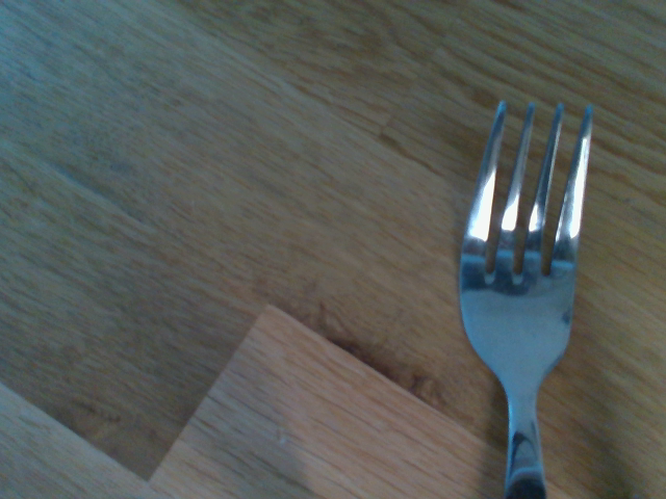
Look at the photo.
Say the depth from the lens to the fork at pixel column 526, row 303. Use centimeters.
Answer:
14.5 cm
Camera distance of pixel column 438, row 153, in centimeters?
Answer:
15.4 cm
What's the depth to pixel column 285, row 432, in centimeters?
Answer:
14.5 cm
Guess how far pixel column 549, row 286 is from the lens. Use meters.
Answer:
0.146 m
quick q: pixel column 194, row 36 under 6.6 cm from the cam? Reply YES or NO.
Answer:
NO
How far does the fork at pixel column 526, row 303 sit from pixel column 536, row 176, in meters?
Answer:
0.031 m
